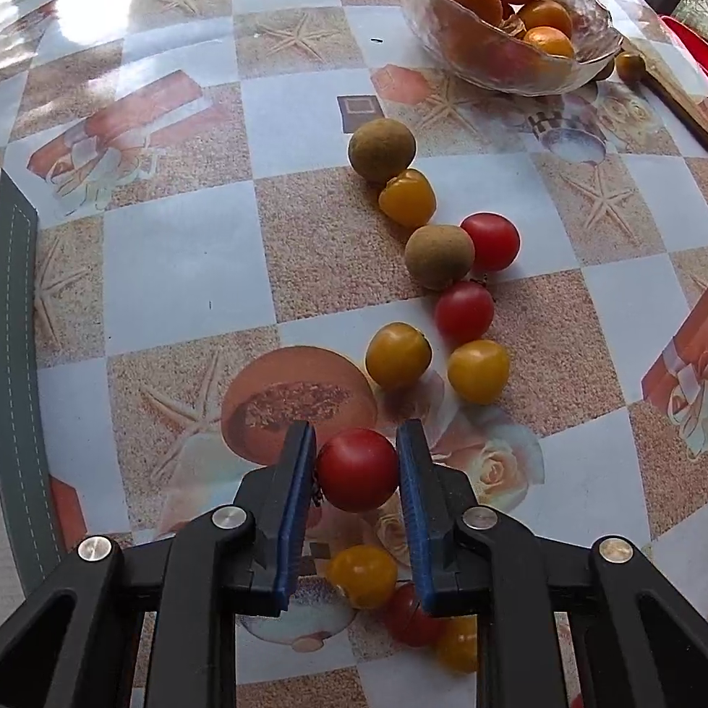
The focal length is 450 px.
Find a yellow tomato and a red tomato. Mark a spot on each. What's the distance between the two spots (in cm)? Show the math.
Yellow tomato: at (478, 367), depth ≈ 14.4 cm
Red tomato: at (494, 236), depth ≈ 15.9 cm
Difference across the image ≈ 4.8 cm
Depth difference = 15.9 - 14.4 = 1.5 cm
Distance = √(difference across the image² + depth difference²) = √(4.8² + 1.5²) = 5.0 cm
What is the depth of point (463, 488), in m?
0.089
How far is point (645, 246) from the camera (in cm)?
19.1
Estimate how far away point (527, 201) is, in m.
0.189
